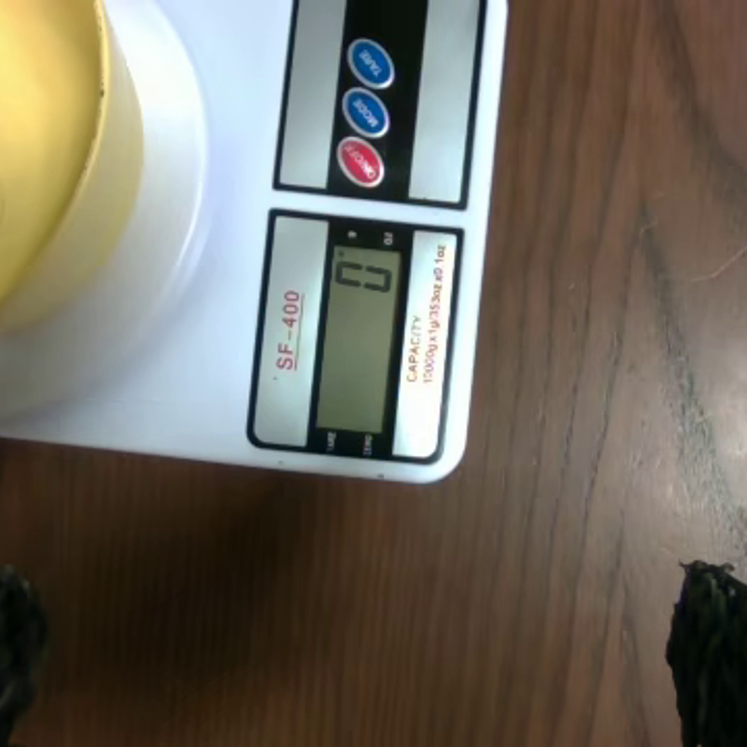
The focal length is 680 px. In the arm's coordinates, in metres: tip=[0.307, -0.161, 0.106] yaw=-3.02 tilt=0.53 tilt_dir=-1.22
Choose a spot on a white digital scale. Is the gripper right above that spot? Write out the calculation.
White digital scale: pixel (260, 345)
Going straight down, the gripper lands at: (406, 505)
Offset right in the picture ~ -0.041 m
Offset up in the picture ~ 0.047 m
Picture right, in the arm's axes = (cos(yaw), sin(yaw)) = (cos(-3.02), sin(-3.02)) = (-0.993, -0.121)
Picture up, in the arm's axes = (-sin(yaw), cos(yaw)) = (0.121, -0.993)
Move = offset right * picture right + offset up * picture up = -0.041 * (-0.993, -0.121) + 0.047 * (0.121, -0.993) = (0.046, -0.042) m
New position = tip + move = (0.307, -0.161) + (0.046, -0.042) = (0.353, -0.203) m
Distance to move = sqrt(0.046**2 + (-0.042)**2) = 0.062 m
Lined up (within 0.02 m)? 0.062 >= 0.02, so no
